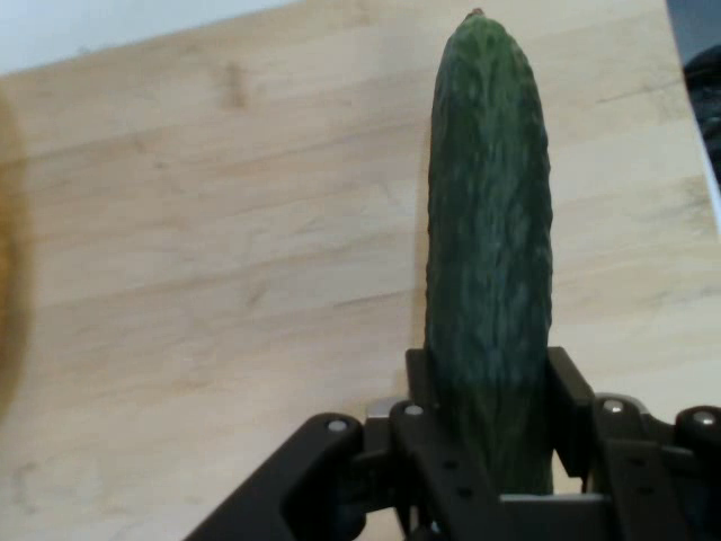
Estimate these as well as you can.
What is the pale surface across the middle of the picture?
A light wooden surface
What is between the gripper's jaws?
A cucumber
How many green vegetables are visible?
There is one green vegetable.
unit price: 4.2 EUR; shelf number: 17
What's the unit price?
4.2 EUR
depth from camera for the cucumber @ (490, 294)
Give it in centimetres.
16.1
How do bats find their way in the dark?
Most bats use echolocation, listening for echoes of their own calls.
